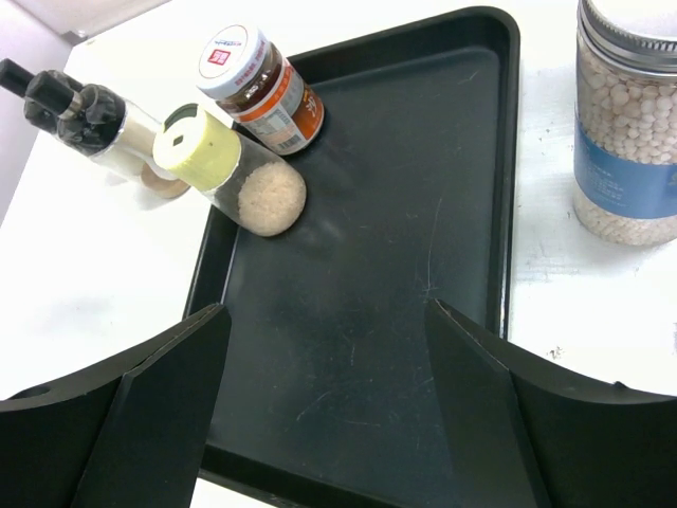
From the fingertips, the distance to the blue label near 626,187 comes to 133 mm.
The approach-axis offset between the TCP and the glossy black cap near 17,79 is 278 mm.
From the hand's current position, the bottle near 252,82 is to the left.
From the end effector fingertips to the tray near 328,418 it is 148 mm.
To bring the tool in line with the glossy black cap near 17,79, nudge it left.
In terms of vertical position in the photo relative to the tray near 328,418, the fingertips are further up.
